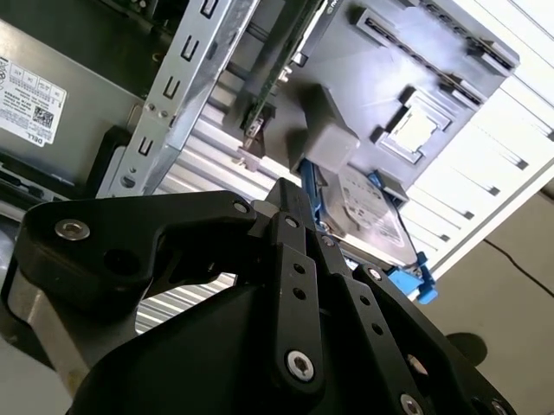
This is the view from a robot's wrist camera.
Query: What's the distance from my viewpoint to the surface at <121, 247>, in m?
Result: 0.073
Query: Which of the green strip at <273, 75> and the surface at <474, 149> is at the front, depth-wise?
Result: green strip at <273, 75>
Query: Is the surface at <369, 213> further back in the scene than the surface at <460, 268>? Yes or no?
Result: no
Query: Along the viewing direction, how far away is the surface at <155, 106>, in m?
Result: 0.180
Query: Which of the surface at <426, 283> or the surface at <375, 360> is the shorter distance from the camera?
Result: surface at <375, 360>
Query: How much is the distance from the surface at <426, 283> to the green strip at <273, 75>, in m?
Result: 0.203
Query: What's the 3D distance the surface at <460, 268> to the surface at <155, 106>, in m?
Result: 1.618
